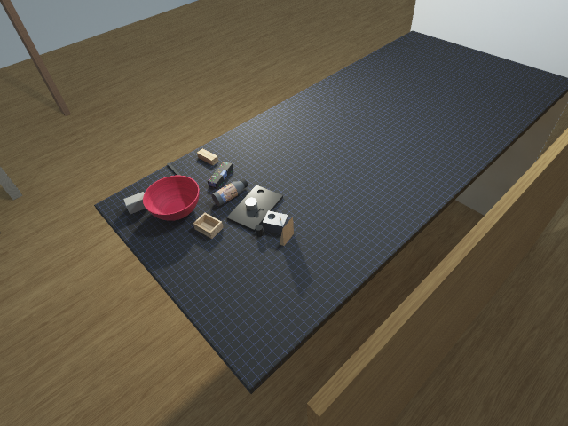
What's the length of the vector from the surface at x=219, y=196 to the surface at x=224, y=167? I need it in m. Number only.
0.163
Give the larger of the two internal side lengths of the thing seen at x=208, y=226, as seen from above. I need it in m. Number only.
0.062
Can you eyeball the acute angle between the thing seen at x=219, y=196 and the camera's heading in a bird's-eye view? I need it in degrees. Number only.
53
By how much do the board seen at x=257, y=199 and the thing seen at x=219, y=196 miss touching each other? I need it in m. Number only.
0.018
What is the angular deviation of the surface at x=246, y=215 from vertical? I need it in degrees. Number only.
90
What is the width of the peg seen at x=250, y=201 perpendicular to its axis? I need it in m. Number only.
0.037
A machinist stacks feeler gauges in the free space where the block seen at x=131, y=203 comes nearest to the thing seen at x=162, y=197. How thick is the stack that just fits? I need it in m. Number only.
0.016
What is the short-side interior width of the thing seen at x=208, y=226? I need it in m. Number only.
0.044
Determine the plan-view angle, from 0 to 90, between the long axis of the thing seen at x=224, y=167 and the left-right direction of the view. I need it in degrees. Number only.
66
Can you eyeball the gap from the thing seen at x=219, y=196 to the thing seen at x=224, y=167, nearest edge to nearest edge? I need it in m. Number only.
0.039
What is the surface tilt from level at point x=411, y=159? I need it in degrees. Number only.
0
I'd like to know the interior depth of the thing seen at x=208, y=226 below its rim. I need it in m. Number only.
0.023
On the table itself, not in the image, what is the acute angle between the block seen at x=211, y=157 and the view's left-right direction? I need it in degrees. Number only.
38
